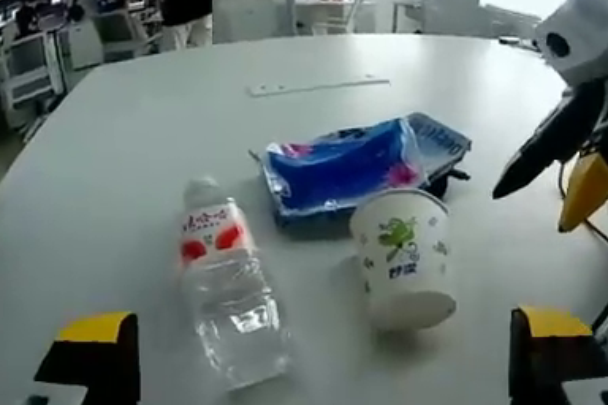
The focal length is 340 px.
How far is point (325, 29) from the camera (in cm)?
295.0
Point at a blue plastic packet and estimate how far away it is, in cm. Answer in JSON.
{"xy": [342, 165], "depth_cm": 30.0}
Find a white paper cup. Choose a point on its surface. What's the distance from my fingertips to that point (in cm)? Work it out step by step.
Where the fingertips would meet: pixel (318, 297), depth ≈ 12.4 cm
White paper cup: pixel (406, 257), depth ≈ 18.9 cm
Forward = object depth − fingertip depth = 18.9 − 12.4 = 6.5 cm
Right of the fingertips ≈ 5.0 cm
Down from the fingertips ≈ 0.2 cm
Straight-line distance = √(forward² + right² + down²) = √(6.5² + 5.0² + 0.2²) = 8.2 cm
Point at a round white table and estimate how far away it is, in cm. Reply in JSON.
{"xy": [140, 133], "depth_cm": 45.4}
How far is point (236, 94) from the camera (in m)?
0.59
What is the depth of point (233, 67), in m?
0.77
